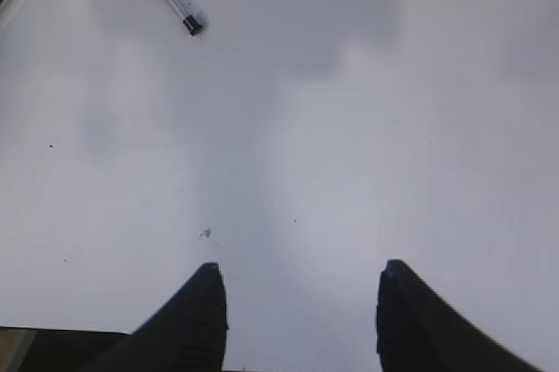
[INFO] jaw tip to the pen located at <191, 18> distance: 188 millimeters
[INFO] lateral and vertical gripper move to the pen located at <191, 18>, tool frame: 56 millimeters left, then 48 millimeters up
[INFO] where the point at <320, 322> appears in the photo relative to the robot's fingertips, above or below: below
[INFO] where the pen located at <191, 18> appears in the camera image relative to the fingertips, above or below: above
